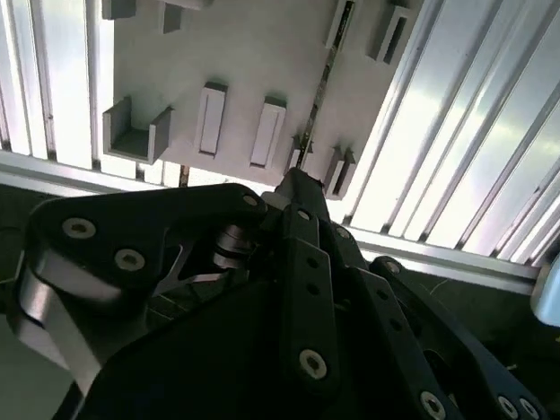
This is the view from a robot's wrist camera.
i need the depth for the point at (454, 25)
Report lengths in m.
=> 0.255
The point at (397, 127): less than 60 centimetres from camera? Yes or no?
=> Yes
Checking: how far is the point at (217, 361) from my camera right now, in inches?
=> 2.6
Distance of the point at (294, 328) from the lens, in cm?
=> 7.0
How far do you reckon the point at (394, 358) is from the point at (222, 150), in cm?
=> 25.2
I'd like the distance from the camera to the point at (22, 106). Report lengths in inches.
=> 11.6
